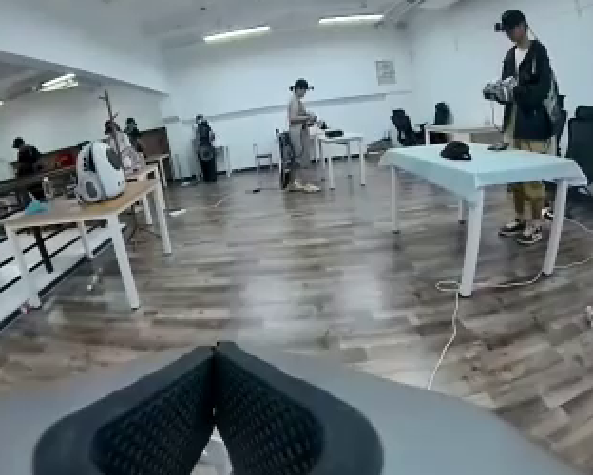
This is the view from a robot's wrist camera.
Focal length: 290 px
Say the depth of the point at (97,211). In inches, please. About 60.0 inches.
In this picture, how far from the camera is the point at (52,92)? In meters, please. About 4.533 meters.
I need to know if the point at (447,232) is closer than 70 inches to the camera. No.
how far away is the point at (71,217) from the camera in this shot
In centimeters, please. About 146.2 centimeters.
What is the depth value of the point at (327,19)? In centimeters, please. About 495.2 centimeters.
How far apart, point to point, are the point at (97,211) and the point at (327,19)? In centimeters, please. About 579.9 centimeters.
